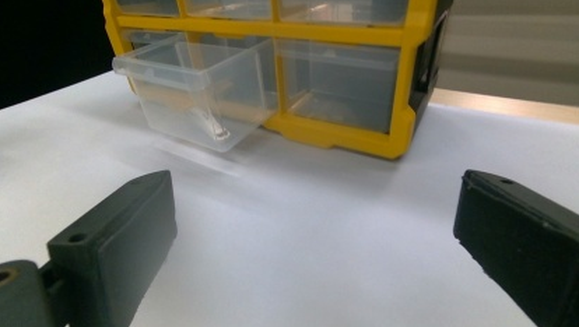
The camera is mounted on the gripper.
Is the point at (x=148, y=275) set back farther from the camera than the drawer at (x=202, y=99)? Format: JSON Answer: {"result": false}
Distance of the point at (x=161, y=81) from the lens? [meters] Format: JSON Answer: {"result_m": 0.258}
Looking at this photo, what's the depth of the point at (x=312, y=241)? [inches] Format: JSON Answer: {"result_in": 8.7}
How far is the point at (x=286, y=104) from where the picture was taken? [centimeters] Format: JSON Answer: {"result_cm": 32.9}
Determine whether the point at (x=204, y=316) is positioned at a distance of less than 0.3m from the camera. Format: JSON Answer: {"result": true}
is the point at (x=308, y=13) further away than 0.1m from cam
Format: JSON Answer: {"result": true}
